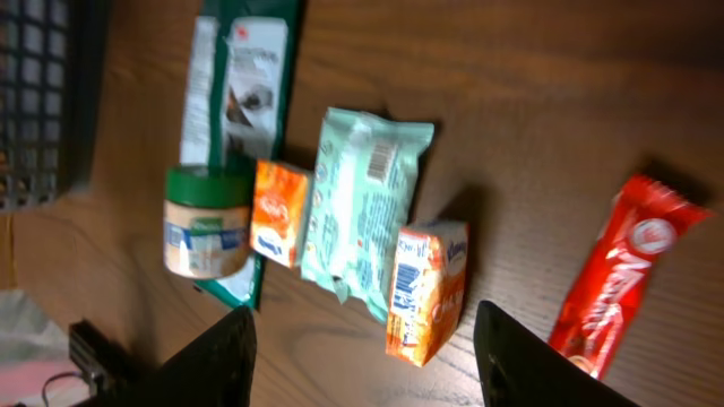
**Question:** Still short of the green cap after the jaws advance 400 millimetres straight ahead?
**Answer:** Nope.

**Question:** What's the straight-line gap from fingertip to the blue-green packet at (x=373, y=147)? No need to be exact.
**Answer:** Approx. 160 millimetres.

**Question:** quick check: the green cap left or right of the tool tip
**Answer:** Left.

